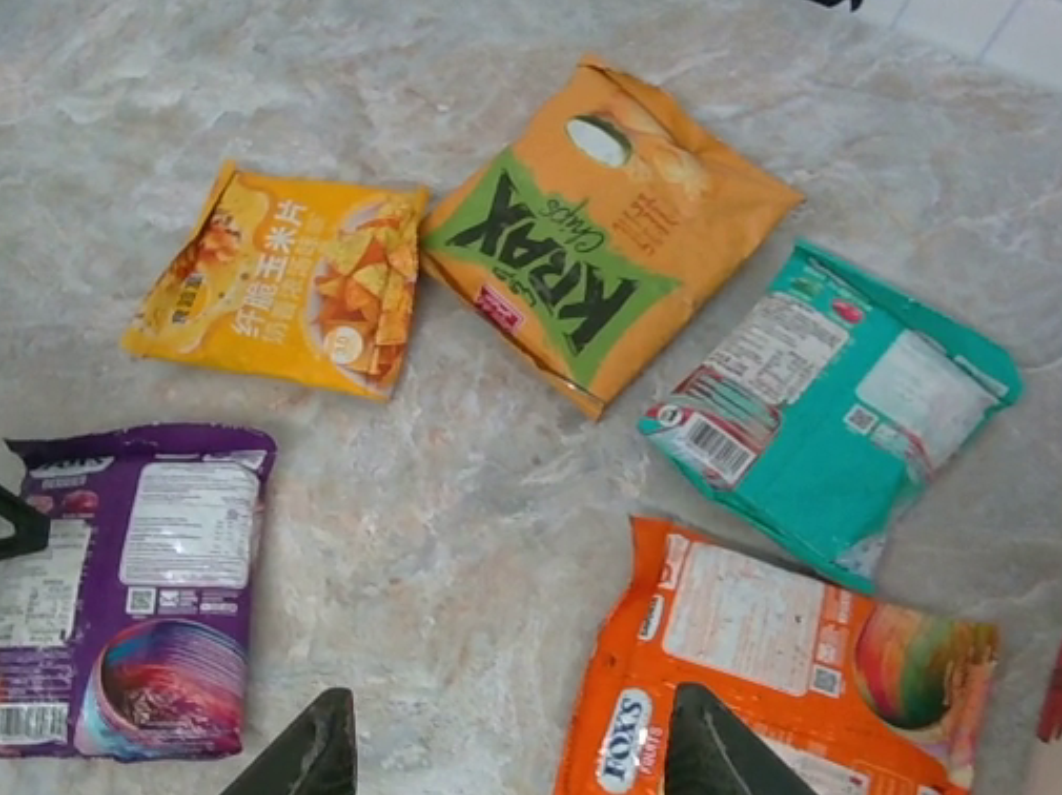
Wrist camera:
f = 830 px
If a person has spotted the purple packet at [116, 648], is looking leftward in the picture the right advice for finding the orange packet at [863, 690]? no
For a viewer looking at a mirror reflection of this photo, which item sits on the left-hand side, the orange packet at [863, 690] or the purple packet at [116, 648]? the orange packet
